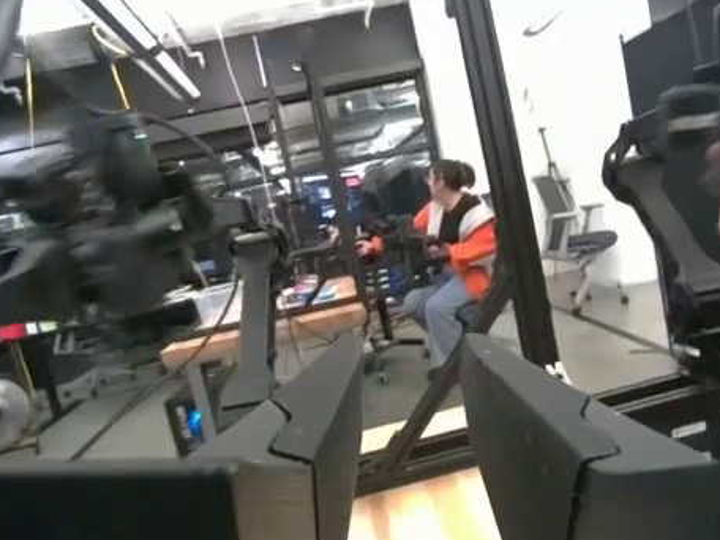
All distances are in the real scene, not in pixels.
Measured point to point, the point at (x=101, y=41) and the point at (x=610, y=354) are 14.2 ft apart.
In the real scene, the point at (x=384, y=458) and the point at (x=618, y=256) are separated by 12.2 ft, point to point.
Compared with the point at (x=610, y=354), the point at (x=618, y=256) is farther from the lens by 2.5 ft.
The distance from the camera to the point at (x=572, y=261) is 12.9 ft.
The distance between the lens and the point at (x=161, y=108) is 14.6 ft.
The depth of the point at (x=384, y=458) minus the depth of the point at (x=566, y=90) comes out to -10.5 ft.
